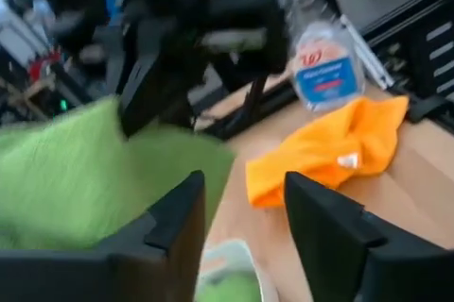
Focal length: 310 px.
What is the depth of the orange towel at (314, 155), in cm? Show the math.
Actual size ≈ 23.8 cm
Edge pixels: (246, 181), (400, 124)
Apparent size = √((400 − 246)² + (181 − 124)²) = 164 px
Depth = focal length × actual size / apparent size = 310 × 23.8 / 164 = 45.0 cm
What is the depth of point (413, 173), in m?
0.381
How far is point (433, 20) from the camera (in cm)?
59.5
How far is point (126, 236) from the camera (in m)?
0.062
